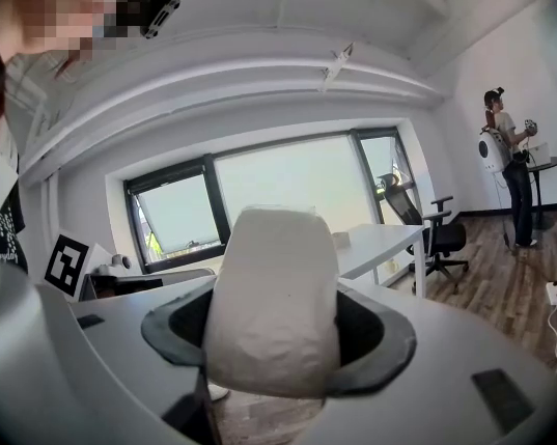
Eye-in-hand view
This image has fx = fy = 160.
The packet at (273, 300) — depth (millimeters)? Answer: 83mm, roughly.
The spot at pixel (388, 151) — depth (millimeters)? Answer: 1907mm, roughly.
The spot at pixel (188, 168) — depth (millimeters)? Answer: 1267mm, roughly.
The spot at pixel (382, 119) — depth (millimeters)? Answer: 1411mm, roughly.
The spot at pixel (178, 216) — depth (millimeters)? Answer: 1436mm, roughly.
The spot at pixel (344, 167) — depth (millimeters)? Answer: 1665mm, roughly.
